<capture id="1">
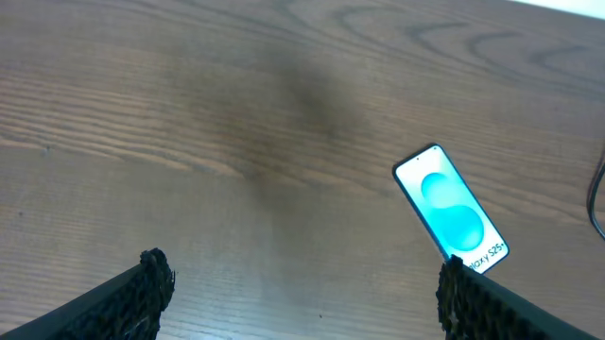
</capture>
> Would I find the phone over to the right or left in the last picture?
right
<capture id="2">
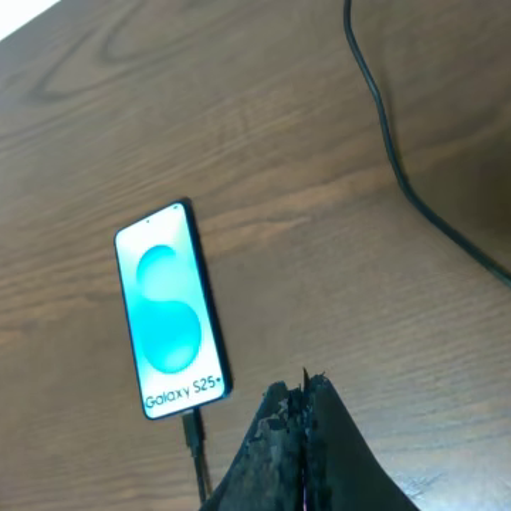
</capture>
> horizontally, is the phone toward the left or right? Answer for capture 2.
left
